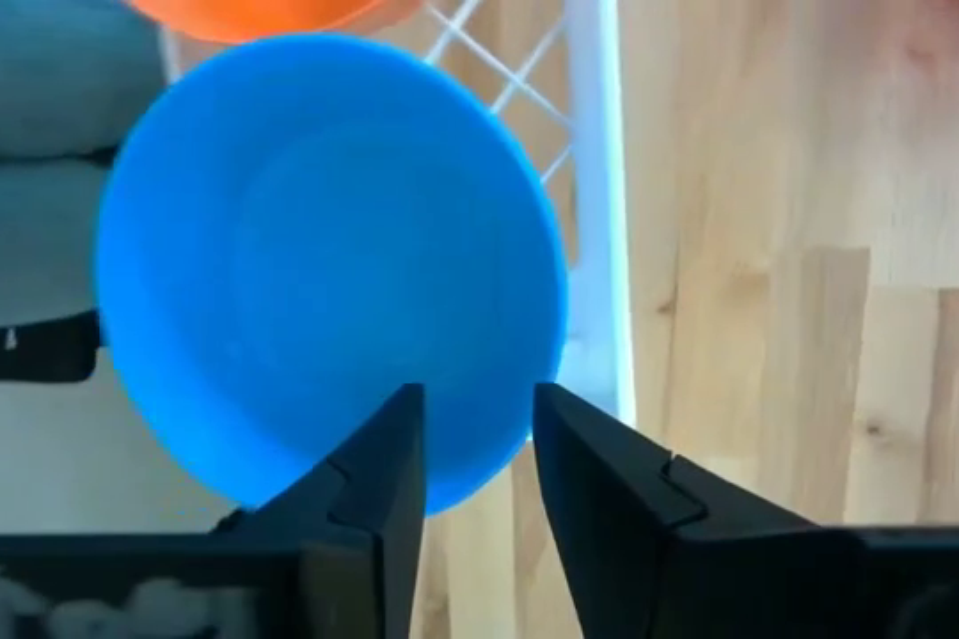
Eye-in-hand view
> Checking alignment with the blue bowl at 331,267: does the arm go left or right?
It's left for the blue bowl at 331,267.
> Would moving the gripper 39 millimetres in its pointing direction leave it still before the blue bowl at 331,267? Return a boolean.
true
